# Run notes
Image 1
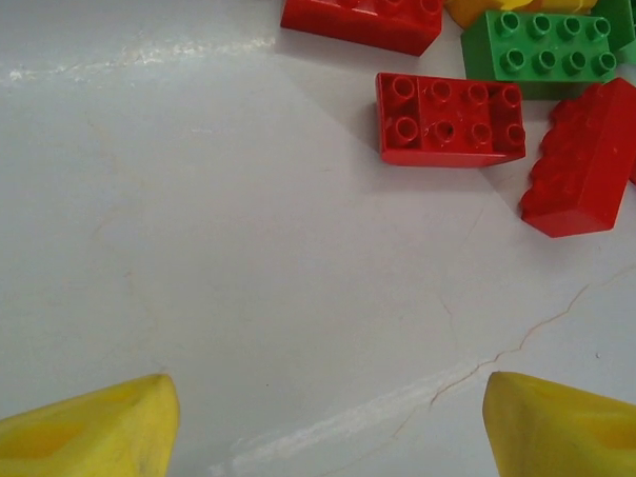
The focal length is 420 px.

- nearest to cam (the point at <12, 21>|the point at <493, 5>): the point at <12, 21>
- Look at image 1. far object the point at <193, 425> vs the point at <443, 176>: the point at <443, 176>
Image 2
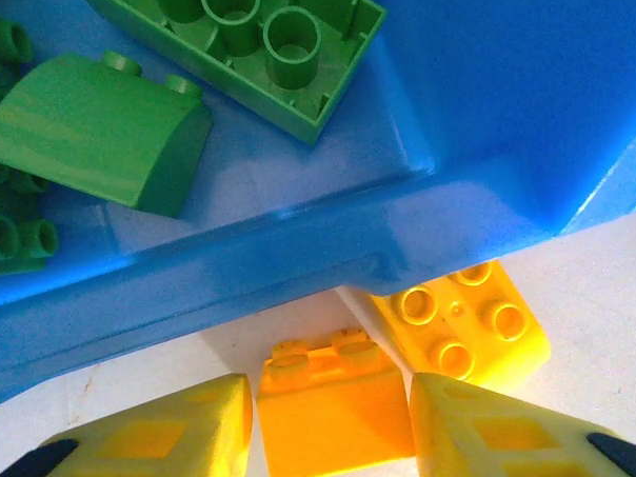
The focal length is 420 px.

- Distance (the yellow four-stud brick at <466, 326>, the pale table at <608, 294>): 6 centimetres
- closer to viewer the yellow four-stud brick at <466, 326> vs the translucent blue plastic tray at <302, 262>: the translucent blue plastic tray
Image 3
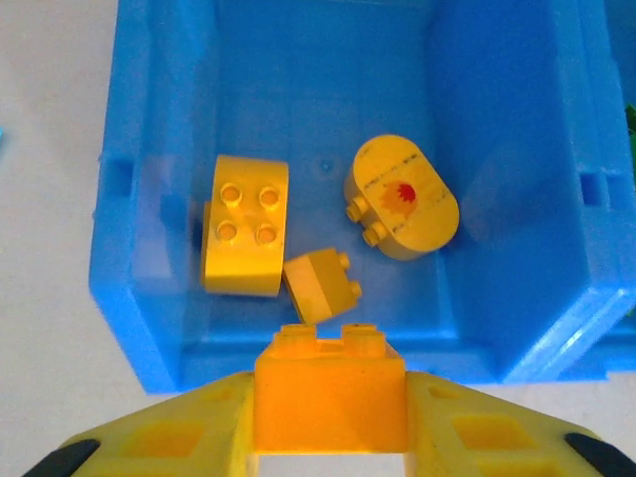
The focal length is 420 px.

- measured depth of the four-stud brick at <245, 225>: 17 centimetres
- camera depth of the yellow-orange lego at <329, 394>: 8 centimetres
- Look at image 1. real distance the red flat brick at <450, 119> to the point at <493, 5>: 6 centimetres
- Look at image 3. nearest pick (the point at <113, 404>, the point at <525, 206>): the point at <525, 206>
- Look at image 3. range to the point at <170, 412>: 7 centimetres
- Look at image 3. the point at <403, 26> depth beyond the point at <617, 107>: 12 centimetres
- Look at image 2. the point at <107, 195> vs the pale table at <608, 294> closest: the point at <107, 195>
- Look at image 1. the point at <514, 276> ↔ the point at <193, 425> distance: 15 centimetres
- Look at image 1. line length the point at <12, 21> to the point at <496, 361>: 23 centimetres
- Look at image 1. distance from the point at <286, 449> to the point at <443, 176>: 13 centimetres
